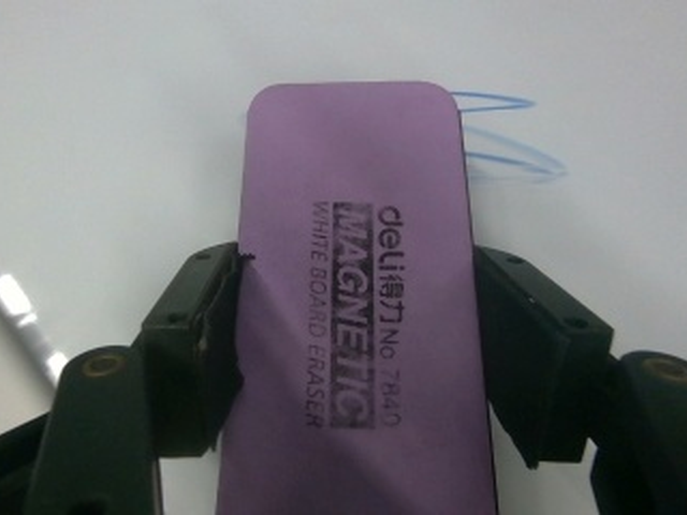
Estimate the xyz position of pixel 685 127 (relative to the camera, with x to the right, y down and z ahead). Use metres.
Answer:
(0.103, -0.039, 0.149)

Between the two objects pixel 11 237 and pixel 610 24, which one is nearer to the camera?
pixel 11 237

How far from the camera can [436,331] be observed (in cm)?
8.5

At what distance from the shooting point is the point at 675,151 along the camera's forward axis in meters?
0.146

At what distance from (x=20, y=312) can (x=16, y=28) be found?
9.9 centimetres

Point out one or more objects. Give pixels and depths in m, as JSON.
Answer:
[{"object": "purple eraser", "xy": [357, 312], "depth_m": 0.085}]

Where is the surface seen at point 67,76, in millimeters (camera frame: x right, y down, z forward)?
(-89, -58, 142)

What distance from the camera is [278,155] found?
0.306 ft

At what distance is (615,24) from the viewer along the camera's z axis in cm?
16.0

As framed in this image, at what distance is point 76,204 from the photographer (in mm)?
128

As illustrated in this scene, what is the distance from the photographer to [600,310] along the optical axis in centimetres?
12.9

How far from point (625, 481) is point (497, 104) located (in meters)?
0.114

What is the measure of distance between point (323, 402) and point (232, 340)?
1.9 cm

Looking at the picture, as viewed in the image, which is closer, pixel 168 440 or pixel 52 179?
pixel 168 440

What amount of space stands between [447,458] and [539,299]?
0.030 m

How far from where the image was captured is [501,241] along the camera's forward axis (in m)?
0.133

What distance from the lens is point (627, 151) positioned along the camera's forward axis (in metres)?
0.145
